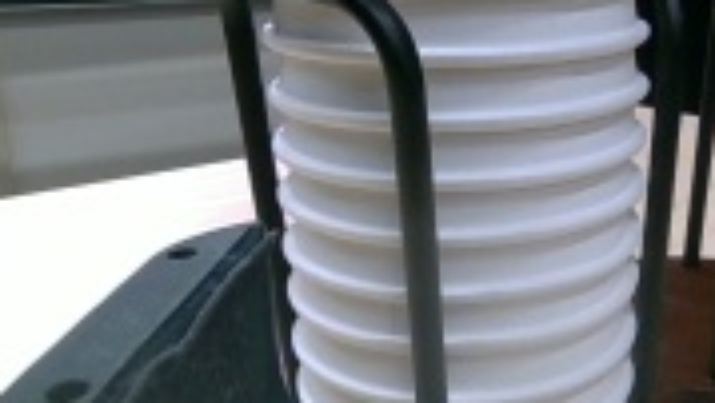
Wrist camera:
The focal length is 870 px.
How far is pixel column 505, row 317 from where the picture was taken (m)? 0.180 m.
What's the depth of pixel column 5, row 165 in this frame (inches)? 59.8 in.
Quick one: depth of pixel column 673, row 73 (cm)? 19.6 cm.
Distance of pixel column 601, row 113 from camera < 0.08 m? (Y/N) N.
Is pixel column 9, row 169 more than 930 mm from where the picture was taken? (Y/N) Y.
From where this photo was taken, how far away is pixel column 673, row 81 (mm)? 196 mm.
